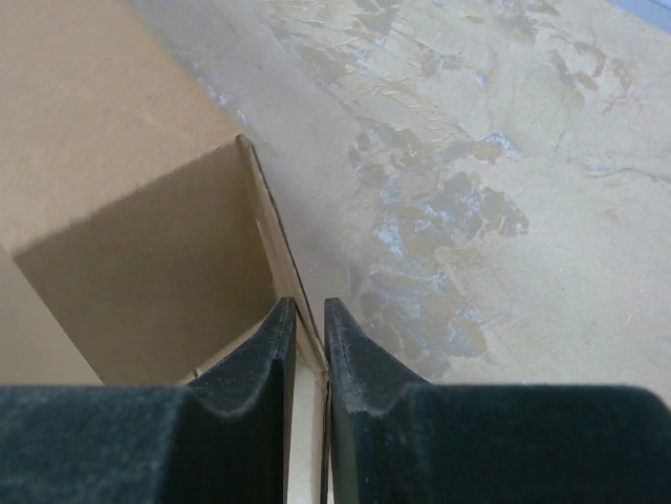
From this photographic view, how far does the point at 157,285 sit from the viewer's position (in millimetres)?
125

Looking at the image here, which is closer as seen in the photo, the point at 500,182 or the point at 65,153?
the point at 65,153

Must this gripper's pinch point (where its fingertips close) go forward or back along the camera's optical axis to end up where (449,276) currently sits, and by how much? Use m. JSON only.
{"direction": "forward", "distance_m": 0.141}

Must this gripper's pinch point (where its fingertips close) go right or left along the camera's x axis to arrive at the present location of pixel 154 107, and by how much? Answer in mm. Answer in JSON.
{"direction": "left", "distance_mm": 39}

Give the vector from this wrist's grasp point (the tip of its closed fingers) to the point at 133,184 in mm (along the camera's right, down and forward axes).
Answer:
(-41, -34, -40)

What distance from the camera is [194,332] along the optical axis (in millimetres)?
142

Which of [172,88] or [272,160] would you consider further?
[272,160]

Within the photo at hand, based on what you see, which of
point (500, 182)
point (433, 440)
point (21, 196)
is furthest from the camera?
point (500, 182)

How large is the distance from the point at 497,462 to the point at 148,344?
0.408 ft

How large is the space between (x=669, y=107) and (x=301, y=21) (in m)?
0.262

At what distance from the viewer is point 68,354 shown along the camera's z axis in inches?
10.60

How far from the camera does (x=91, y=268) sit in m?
0.112

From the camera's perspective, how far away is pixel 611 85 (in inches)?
12.72

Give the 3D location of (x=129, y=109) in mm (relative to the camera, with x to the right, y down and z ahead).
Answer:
(-54, -37, 116)

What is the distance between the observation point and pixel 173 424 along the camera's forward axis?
3.4 centimetres

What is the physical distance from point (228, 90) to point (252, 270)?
0.721ft

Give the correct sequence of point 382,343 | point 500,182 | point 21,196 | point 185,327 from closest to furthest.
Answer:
point 21,196 < point 185,327 < point 382,343 < point 500,182

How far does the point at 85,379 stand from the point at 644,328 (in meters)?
0.343

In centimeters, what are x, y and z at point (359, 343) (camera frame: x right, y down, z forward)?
(0.5, 2.0, 10.1)

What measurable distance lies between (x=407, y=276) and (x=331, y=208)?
66mm

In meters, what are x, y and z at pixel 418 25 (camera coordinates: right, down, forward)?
(0.059, -0.163, 0.332)

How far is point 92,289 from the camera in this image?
11.5cm

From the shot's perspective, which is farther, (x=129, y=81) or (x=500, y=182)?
(x=500, y=182)

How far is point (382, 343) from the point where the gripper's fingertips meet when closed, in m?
0.141

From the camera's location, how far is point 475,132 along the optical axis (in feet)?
1.028

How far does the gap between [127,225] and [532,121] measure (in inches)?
11.34

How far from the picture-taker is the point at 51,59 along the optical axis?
0.388ft
